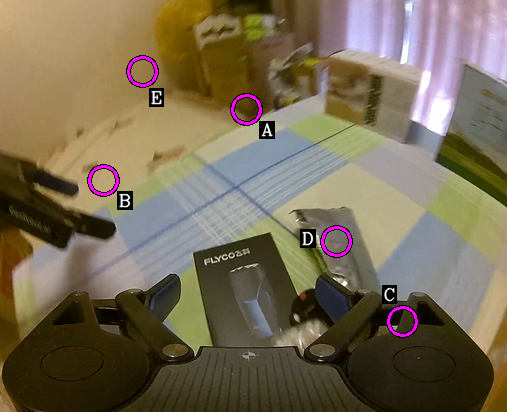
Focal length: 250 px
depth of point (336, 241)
8.5 inches

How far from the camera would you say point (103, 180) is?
34.2 inches

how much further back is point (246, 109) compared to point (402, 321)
40.9 inches

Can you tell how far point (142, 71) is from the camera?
50.6 inches

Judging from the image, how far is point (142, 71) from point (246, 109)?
30.8 inches

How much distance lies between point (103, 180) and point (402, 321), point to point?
41.0 inches

